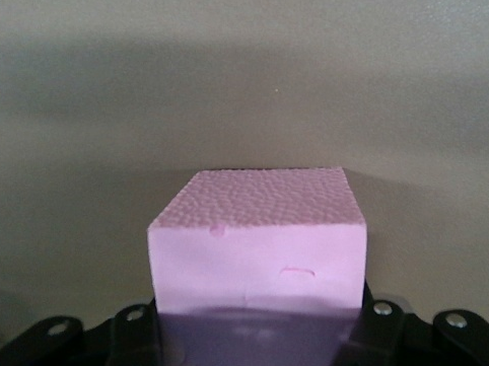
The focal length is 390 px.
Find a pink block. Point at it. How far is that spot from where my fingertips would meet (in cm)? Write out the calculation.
Where the fingertips would meet: pixel (269, 270), depth: about 16.4 cm
Pink block: pixel (260, 239), depth: about 9.8 cm
Forward = object depth - fingertip depth = 9.8 - 16.4 = -6.6 cm
Right of the fingertips: about 0.2 cm
Down from the fingertips: about -3.2 cm
Total distance = sqrt(forward^2 + right^2 + down^2) = sqrt((-6.6)^2 + 0.2^2 + (-3.2)^2) = 7.3 cm
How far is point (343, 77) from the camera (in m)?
0.154
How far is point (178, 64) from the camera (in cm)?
15.7
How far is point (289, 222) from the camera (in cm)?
10.1
